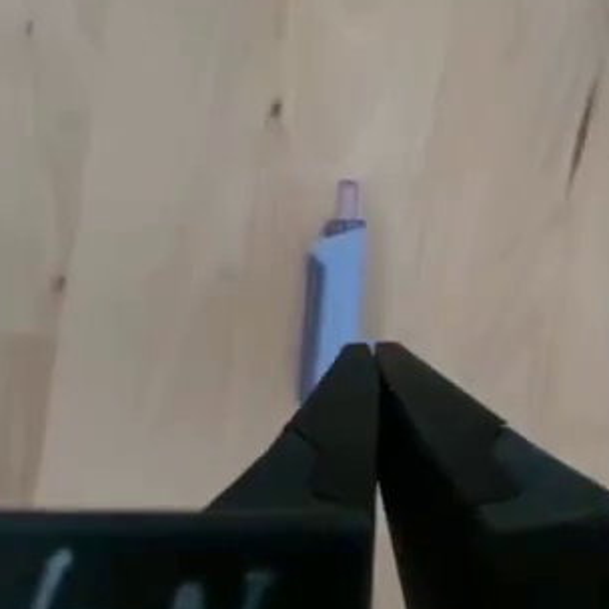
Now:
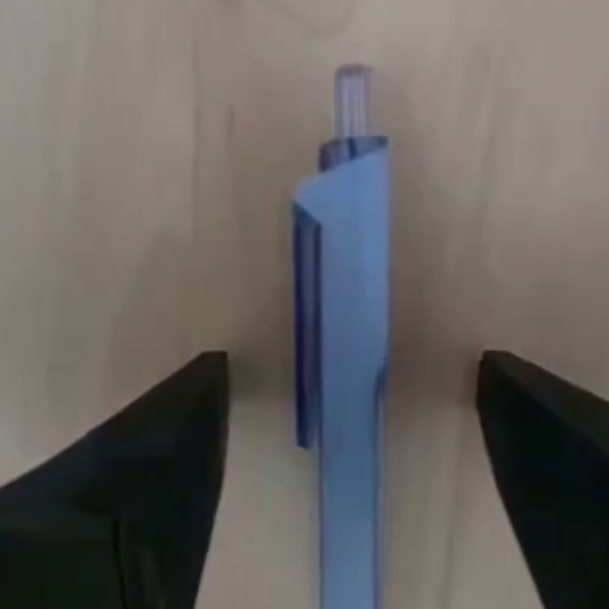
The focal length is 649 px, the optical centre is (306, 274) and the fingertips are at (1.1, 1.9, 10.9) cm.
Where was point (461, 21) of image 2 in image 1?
[409, 164]
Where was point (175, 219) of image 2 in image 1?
[231, 259]
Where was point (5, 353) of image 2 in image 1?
[116, 332]
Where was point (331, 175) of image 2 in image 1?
[332, 239]
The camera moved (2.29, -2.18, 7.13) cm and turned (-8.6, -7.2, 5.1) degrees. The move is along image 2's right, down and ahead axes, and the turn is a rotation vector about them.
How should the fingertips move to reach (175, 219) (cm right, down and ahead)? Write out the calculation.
Same point in image 1: (231, 259)
Lens distortion: small
Without the rotation = (231, 259) rotated by (8.6, 7.2, -5.1) degrees = (307, 164)
Disparity in x = 307 − 175 = 132 px
Pixels from centre = 307 − 306 = 1 px
Depth = (focal length × move right − pixels from centre × move ahead) ÷ disparity = (649 × 2.29 − 1 × 7.13) ÷ 132 = (1486.21 − 7.13) ÷ 132 = 1479.08 ÷ 132 = 11.2 cm
Right of the camera = (x − centre x) × depth ÷ focal length = (175 − 306) × 11.2 ÷ 649 = -2.3 cm
Down from the camera = (y − centre y) × depth ÷ focal length = (219 − 274) × 11.2 ÷ 649 = -0.9 cm
From the fingertips = (right, down, depth) − fingertips = (-2.3, -0.9, 11.2) − (1.1, 1.9, 10.9) = (-3.4, -2.8, 0.3) cm
Between the fingers? no
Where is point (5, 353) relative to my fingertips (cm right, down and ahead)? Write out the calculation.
Same point in image 1: (116, 332)
Lens distortion: small
Without the rotation = (116, 332) rotated by (8.6, 7.2, -5.1) degrees = (204, 247)
Disparity in x = 204 − 5 = 199 px
Pixels from centre = 204 − 306 = -102 px
Depth = (focal length × move right − pixels from centre × move ahead) ÷ disparity = (649 × 2.29 − (-102) × 7.13) ÷ 199 = (1486.21 − (-727.26)) ÷ 199 = 2213.47 ÷ 199 = 11.1 cm
Right of the camera = (x − centre x) × depth ÷ focal length = (5 − 306) × 11.1 ÷ 649 = -5.1 cm
Down from the camera = (y − centre y) × depth ÷ focal length = (353 − 274) × 11.1 ÷ 649 = 1.4 cm
From the fingertips = (right, down, depth) − fingertips = (-5.1, 1.4, 11.1) − (1.1, 1.9, 10.9) = (-6.2, -0.5, 0.2) cm
Between the fingers? no
